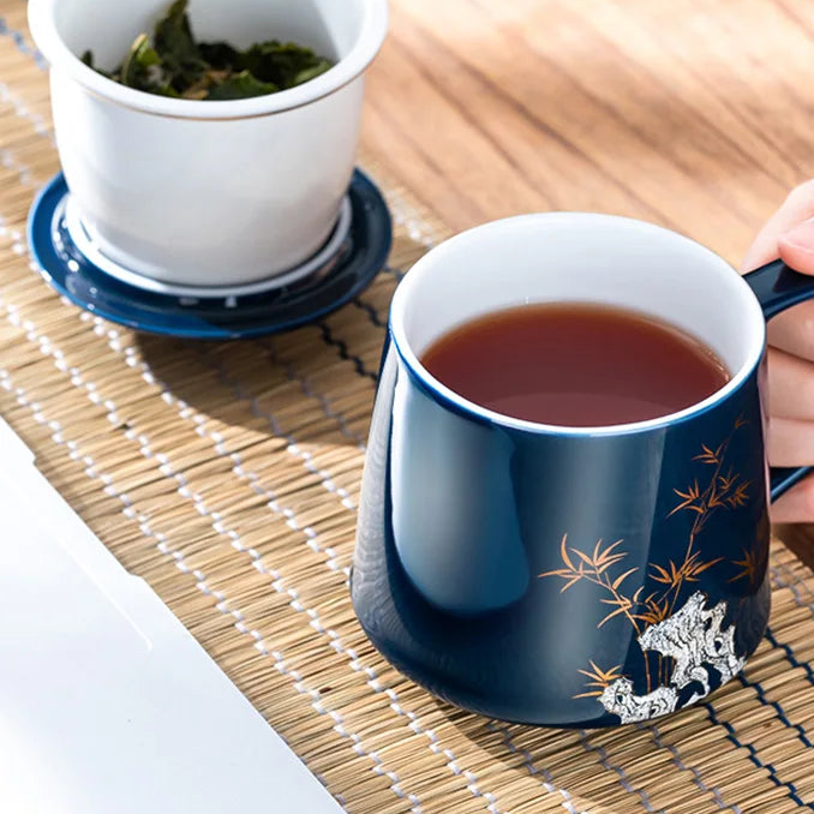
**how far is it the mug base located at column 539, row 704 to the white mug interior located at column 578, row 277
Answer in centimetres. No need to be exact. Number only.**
10

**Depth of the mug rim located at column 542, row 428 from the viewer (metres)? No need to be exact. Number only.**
0.49

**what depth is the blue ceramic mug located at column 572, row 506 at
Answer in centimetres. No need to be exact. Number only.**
50

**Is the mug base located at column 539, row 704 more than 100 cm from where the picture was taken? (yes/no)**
No

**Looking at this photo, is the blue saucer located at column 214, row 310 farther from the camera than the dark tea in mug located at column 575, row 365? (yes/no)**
Yes

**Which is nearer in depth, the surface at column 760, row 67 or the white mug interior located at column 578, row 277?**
white mug interior located at column 578, row 277

